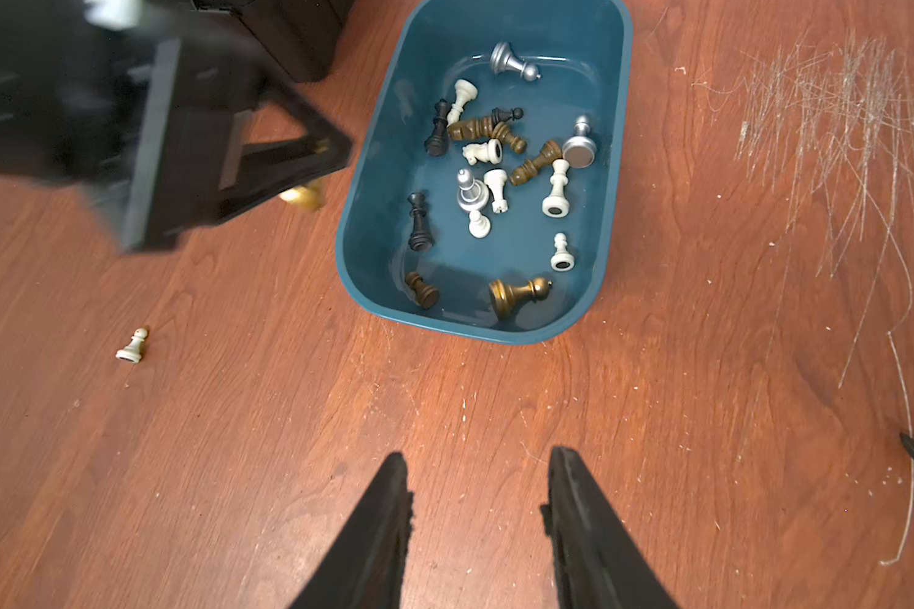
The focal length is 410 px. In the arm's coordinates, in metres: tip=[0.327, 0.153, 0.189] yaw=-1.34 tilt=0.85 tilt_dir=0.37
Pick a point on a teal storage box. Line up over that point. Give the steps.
Teal storage box: pixel (563, 21)
Going straight down, the gripper lands at: (535, 442)
Offset right in the picture ≈ 0.034 m
Offset up in the picture ≈ 0.282 m
Picture right, in the arm's axes = (cos(yaw), sin(yaw)) = (cos(-1.34), sin(-1.34)) = (0.229, -0.973)
Picture up, in the arm's axes = (-sin(yaw), cos(yaw)) = (0.973, 0.229)
Move = offset right × picture right + offset up × picture up = 0.034 × (0.229, -0.973) + 0.282 × (0.973, 0.229) = (0.282, 0.031) m
New position = tip + move = (0.327, 0.153) + (0.282, 0.031) = (0.609, 0.184) m
Distance to move = √(0.282² + 0.031²) = 0.284 m
Lined up before moving (within 0.02 m)? 0.284 ≥ 0.02, so no
